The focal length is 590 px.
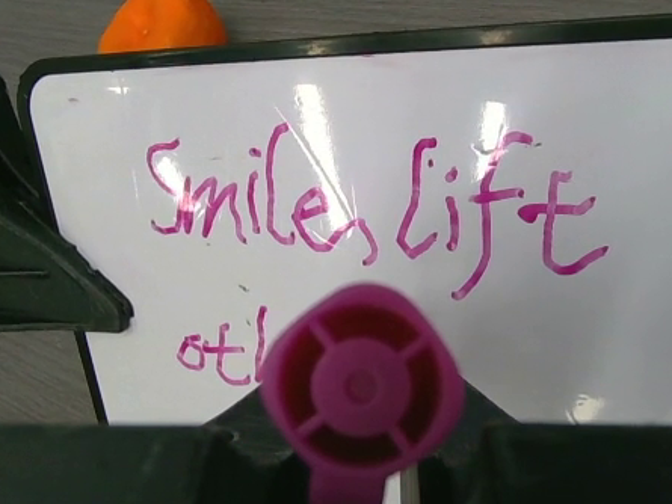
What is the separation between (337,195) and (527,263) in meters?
0.061

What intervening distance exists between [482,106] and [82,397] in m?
0.321

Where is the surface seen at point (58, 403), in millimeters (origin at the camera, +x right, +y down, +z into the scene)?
(-174, 96, 384)

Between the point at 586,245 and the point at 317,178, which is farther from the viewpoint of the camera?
the point at 317,178

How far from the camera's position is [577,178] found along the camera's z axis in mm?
152

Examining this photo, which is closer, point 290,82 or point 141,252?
point 290,82

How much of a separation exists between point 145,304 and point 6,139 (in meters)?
0.095

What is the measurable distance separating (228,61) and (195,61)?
0.013 meters

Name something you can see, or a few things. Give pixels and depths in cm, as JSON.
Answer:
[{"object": "magenta marker", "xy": [360, 391], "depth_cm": 6.0}]

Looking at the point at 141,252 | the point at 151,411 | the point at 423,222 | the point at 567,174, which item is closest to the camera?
the point at 567,174

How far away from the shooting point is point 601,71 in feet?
0.463

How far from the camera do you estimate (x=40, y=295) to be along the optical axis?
24.7cm

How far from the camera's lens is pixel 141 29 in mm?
377

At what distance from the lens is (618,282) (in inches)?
6.11

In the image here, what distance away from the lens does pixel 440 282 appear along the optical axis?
0.179 m

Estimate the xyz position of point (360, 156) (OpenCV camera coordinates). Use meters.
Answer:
(0.007, -0.029, 0.178)

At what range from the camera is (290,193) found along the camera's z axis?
19.3cm

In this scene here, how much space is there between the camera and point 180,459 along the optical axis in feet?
0.116
